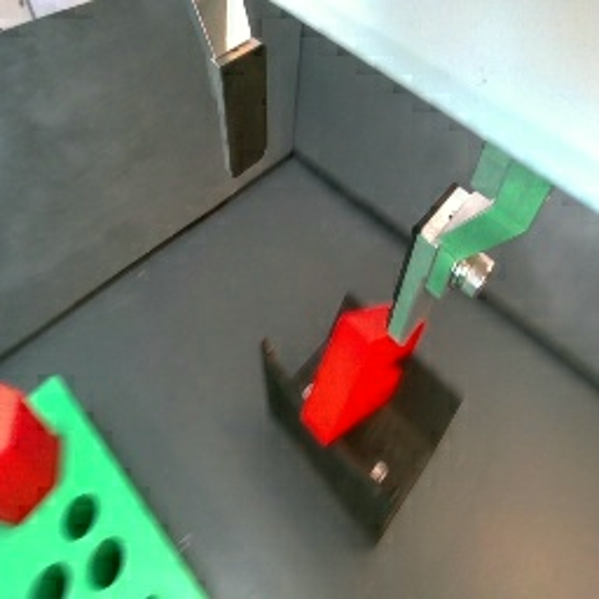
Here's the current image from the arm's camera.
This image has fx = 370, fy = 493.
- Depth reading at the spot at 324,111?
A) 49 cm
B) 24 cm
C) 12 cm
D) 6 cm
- A
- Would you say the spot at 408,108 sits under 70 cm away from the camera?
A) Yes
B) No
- A
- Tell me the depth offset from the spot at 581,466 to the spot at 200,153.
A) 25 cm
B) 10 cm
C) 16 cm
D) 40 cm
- C
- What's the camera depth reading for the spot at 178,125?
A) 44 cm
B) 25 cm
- A
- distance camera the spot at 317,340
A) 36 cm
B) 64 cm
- A
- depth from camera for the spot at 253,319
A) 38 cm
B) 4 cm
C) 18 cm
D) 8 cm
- A
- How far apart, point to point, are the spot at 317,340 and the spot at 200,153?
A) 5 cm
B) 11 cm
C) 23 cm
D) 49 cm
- C
